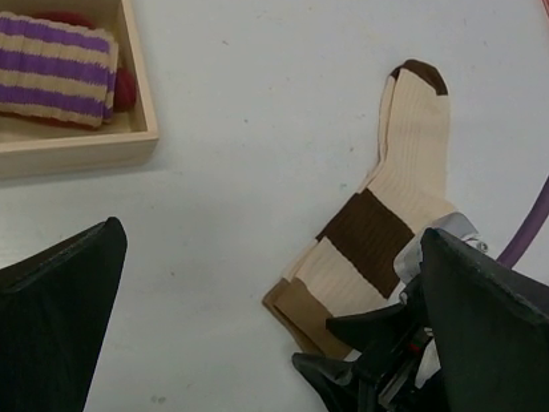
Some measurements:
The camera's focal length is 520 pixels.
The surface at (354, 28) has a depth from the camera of 51.8 cm.
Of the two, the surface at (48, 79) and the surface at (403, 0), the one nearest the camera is the surface at (48, 79).
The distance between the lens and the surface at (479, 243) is 26.2 cm.
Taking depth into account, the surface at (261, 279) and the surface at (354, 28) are 27.8 cm apart.
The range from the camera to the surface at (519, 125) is 58.2 cm.
